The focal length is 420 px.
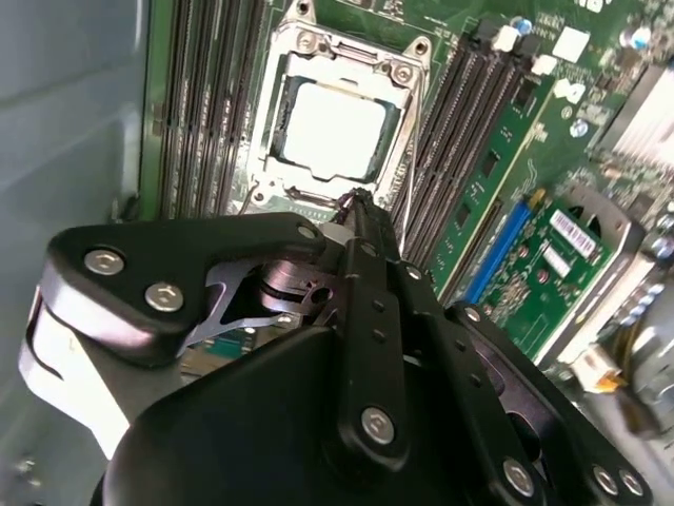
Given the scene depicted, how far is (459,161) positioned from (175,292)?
0.582 ft

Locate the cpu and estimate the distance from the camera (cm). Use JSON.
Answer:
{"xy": [335, 129], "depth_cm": 20.2}

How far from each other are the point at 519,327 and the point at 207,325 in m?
0.171

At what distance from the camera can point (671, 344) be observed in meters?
0.261

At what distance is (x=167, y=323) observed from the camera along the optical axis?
0.230ft

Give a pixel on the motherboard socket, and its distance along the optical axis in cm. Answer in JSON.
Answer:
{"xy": [297, 43], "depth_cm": 18.4}

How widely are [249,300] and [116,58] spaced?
0.122 meters

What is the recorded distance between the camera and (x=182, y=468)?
5.3 cm

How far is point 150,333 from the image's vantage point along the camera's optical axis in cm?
6.9

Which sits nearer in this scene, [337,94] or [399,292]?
[399,292]

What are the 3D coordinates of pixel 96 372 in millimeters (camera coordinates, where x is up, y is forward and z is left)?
(-20, 69, 40)

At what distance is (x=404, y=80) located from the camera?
0.630 feet

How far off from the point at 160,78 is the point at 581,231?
0.206 m

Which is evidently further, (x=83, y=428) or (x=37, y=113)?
(x=83, y=428)

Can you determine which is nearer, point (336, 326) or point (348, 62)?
point (336, 326)

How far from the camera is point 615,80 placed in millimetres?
200

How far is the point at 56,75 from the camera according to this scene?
12.7 centimetres

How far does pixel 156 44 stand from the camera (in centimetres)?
18.6

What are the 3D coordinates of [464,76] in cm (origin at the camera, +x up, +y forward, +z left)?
(8.1, 19.5, -6.1)
